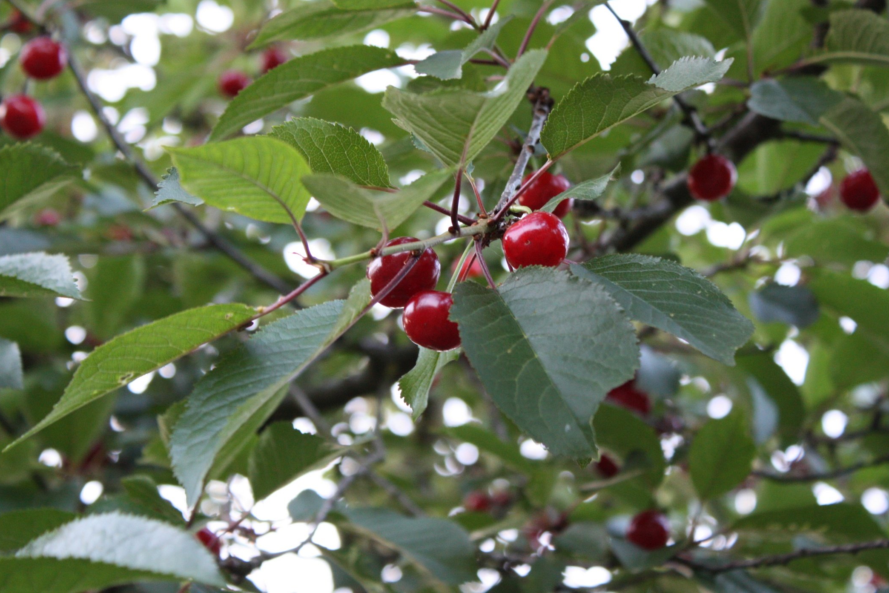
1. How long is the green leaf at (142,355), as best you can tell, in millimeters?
72 mm
